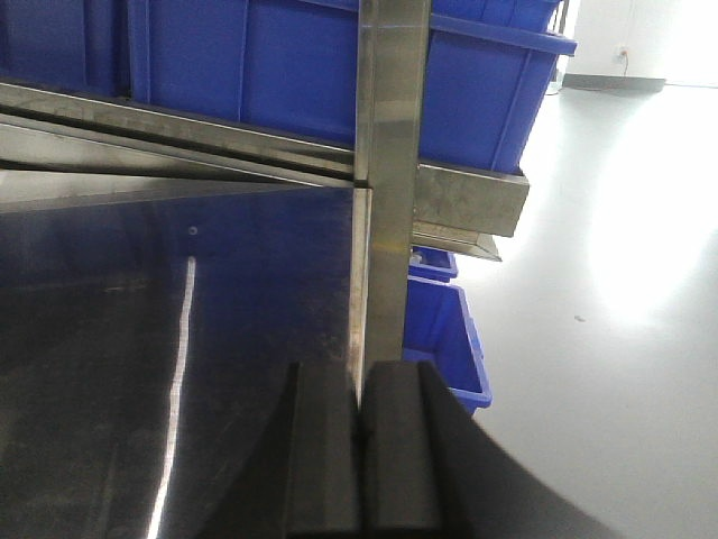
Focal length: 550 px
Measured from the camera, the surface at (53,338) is 343mm away.
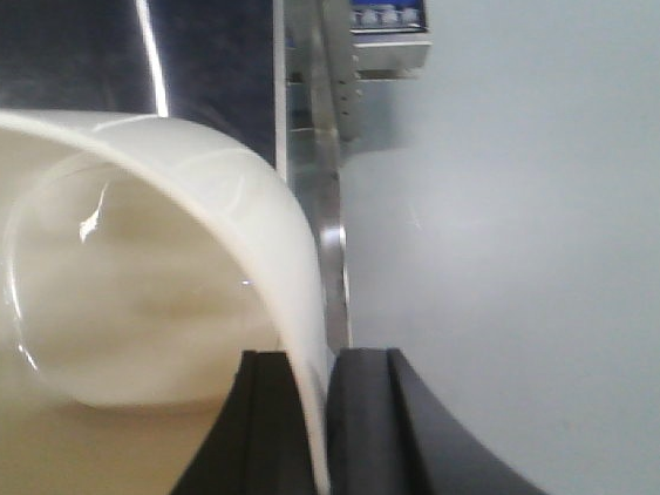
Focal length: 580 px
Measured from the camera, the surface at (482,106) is 1249mm away.
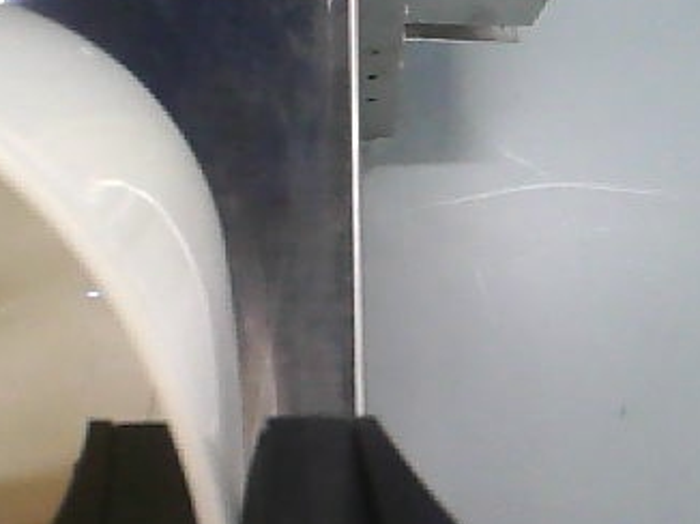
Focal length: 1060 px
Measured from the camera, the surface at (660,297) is 1045mm away.
